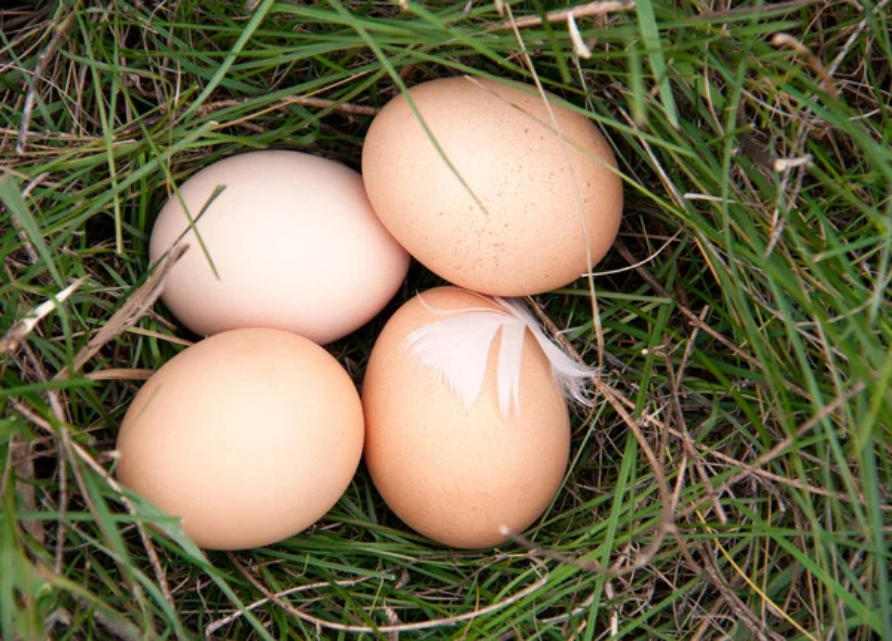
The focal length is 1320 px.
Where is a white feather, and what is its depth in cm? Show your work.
Location: (474, 345)
Opposite edges: (409, 335), (590, 375)
Size in the image = √((590 − 409)² + (375 − 335)²) = 185 px
True size ≈ 4.0 cm
Depth = focal length × true size / size in the image = 1320 × 4.0 / 185 = 28.5 cm
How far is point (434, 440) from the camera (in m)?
0.279
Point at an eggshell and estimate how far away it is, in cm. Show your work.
Location: (458, 442)
Opposite edges: (387, 323), (521, 528)
Size in the image = √((521 − 387)² + (528 − 323)²) = 245 px
True size ≈ 5.3 cm
Depth = focal length × true size / size in the image = 1320 × 5.3 / 245 = 28.6 cm
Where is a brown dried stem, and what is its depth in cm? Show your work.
Location: (387, 628)
Opposite edges: (235, 565), (538, 589)
Size in the image = √((538 − 235)² + (589 − 565)²) = 304 px
True size ≈ 6.4 cm
Depth = focal length × true size / size in the image = 1320 × 6.4 / 304 = 27.8 cm
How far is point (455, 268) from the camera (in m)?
0.285
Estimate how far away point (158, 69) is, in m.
0.304
